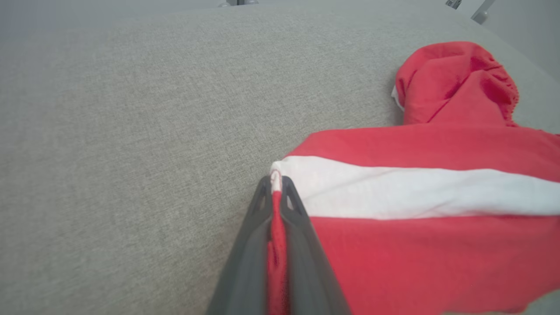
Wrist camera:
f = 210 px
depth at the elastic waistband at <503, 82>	19.3 centimeters
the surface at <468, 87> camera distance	16.9 centimeters
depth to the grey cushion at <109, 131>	13.1 centimeters
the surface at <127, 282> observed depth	9.5 centimeters
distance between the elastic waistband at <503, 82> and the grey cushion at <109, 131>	32.9 centimeters
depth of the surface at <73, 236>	10.0 centimeters
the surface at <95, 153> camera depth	12.3 centimeters
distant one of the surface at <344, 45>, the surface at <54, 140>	the surface at <344, 45>
